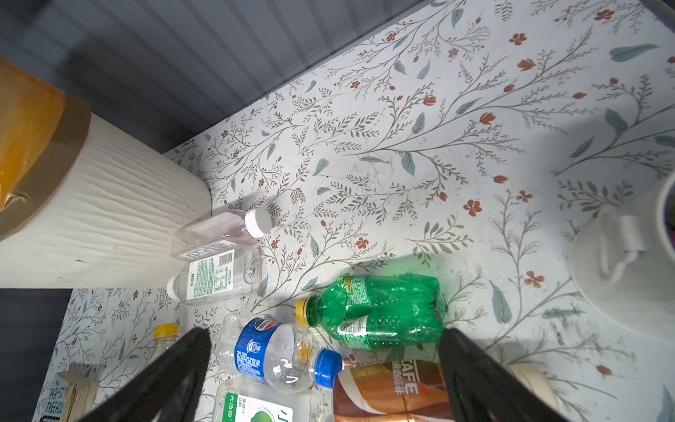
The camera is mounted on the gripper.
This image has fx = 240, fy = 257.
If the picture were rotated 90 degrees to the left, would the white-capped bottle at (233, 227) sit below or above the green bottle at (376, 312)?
Below
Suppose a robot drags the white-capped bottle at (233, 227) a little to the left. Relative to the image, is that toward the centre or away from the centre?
Away from the centre
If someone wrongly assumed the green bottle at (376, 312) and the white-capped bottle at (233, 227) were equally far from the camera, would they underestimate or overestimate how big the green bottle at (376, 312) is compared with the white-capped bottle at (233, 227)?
Overestimate
